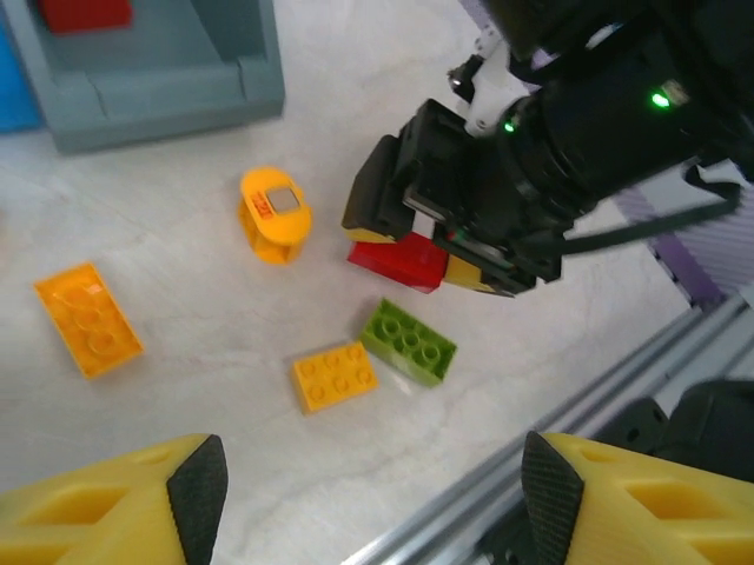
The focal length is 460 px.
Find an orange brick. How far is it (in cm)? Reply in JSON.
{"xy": [88, 319], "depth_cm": 25.5}
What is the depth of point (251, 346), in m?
0.298
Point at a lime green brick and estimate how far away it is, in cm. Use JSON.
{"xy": [410, 343], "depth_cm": 32.1}
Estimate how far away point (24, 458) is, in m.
0.234
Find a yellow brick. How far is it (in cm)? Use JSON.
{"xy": [335, 376], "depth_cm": 28.8}
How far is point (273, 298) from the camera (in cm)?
31.7
